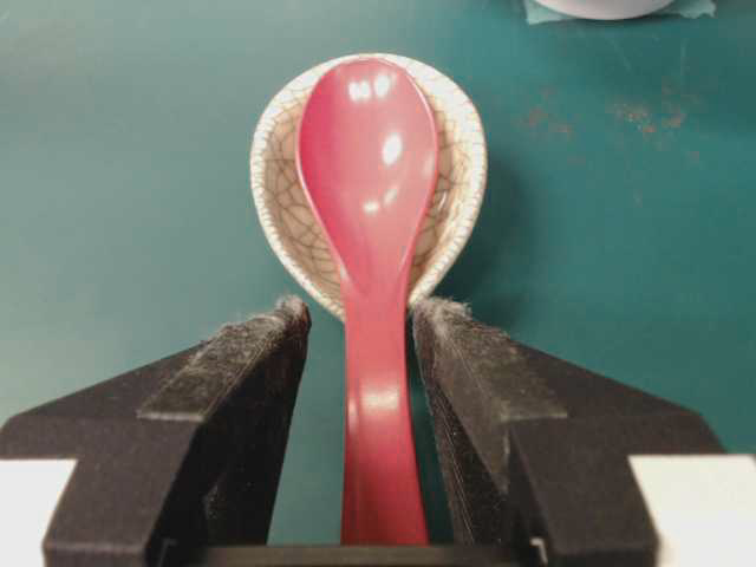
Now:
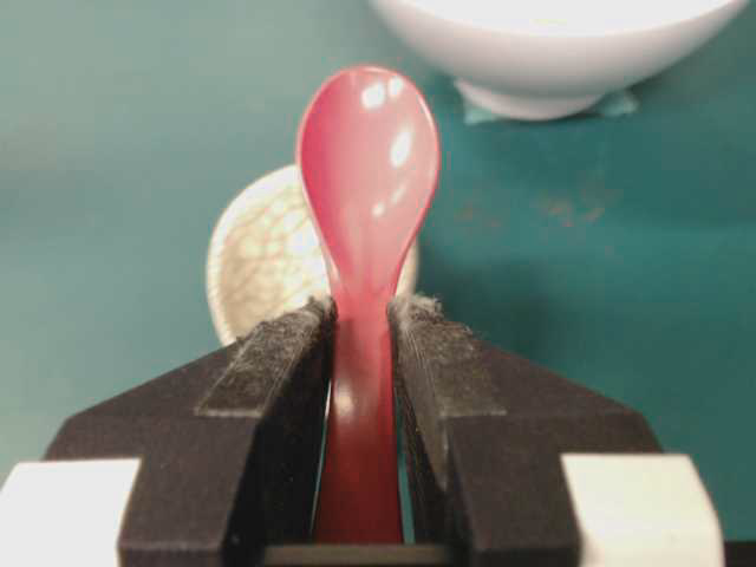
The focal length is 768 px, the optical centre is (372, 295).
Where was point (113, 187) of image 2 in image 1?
[140, 92]
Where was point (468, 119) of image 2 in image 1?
[531, 19]
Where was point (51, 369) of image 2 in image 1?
[75, 285]
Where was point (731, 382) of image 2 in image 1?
out of view
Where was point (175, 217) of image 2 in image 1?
[208, 124]
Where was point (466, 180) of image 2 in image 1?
[530, 84]
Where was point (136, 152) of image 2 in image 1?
[163, 55]
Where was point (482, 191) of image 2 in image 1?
[549, 97]
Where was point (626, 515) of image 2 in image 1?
on the gripper
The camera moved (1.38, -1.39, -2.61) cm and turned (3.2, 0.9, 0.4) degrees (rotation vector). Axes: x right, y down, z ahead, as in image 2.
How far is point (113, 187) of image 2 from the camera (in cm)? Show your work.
Match in image 1: (140, 92)
Lens distortion: small
With the camera's turn undone = (140, 92) rotated by (-3.2, -0.9, -0.4) degrees = (129, 138)
Shift in y = 138 − 187 = -49 px
Pixels from centre = 138 − 295 = -157 px
Depth = (focal length × move down − pixels from centre × move ahead) ÷ shift = (768 × (-1.39) − (-157) × (-2.61)) ÷ (-49) = (-1067.52 − 409.77) ÷ (-49) = -1477.29 ÷ (-49) = 30.1 cm
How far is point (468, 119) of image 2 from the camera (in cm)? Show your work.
Match in image 1: (531, 19)
Lens distortion: small
With the camera's turn undone = (531, 19) rotated by (-3.2, -0.9, -0.4) degrees = (514, 66)
Shift in y = 66 − 119 = -53 px
Pixels from centre = 66 − 295 = -229 px
Depth = (focal length × move down − pixels from centre × move ahead) ÷ shift = (768 × (-1.39) − (-229) × (-2.61)) ÷ (-53) = (-1067.52 − 597.69) ÷ (-53) = -1665.21 ÷ (-53) = 31.4 cm
